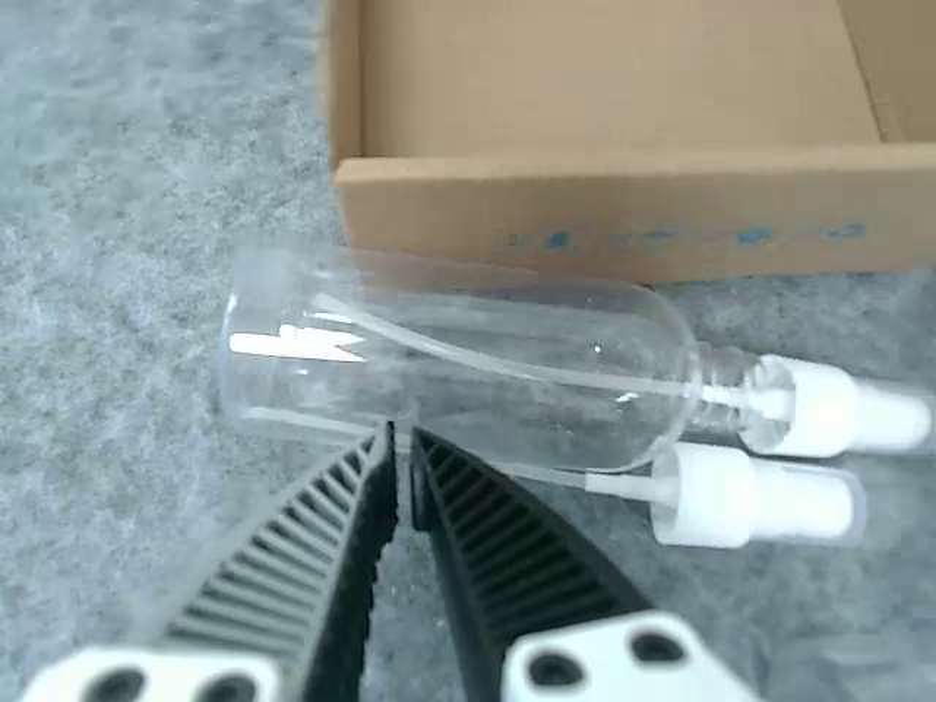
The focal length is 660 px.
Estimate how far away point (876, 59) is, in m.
0.192
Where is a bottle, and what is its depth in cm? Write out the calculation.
Pixel: (534, 369)
Edge pixels: (566, 470), (591, 280)
Apparent span = sqrt((591 - 566)^2 + (470 - 280)^2) = 192 px
True span: about 4.5 cm
Distance from the camera = focal length * true span / apparent span = 660 * 4.5 / 192 = 15.5 cm
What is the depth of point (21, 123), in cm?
18.9
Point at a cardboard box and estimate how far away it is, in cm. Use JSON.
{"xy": [638, 139], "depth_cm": 19.1}
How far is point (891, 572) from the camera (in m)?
0.153
